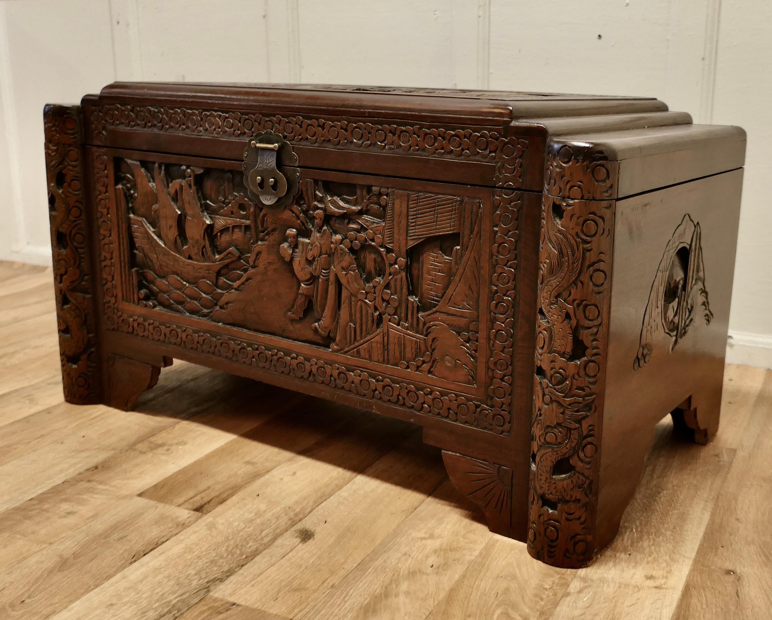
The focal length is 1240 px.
the carved bracket foot at pixel (483, 488) z distance from camera - 5 feet
line length the brass latch at pixel (270, 170) to the camphor wood chest at pixel (412, 272) - 1 foot
distance from the spot at pixel (434, 17) to the chest lid at pixel (351, 128) - 3 feet
